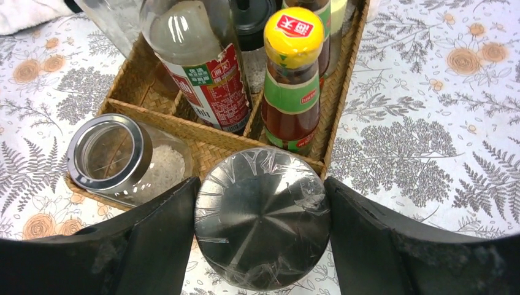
Give the lateral move that would center the gripper on the yellow bottle cap. A rough figure will do.
Answer: Right 17 mm
In the direction the fingers point, how far is the wicker tray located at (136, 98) ahead of the jaws? A rough figure will do.
Answer: Roughly 187 mm
What's the horizontal offset of the wicker tray from the tool tip in this view? A rough figure will do.
Answer: Left 162 mm
